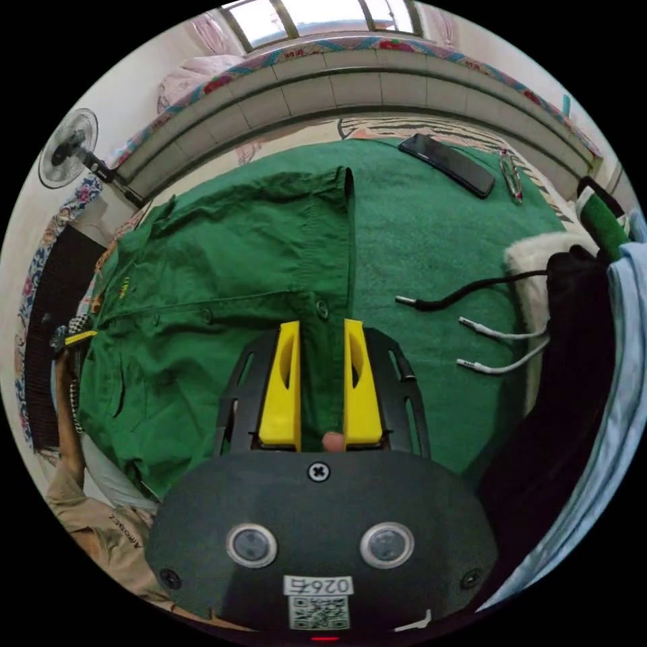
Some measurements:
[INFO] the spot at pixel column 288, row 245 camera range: 22.6 centimetres.
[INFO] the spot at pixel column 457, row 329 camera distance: 17.5 centimetres.
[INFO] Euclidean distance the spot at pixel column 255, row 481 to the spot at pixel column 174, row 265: 41.0 centimetres.
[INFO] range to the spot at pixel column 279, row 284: 20.7 centimetres.
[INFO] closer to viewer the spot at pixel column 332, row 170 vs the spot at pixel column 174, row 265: The spot at pixel column 332, row 170.
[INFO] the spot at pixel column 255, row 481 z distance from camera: 4.1 centimetres.
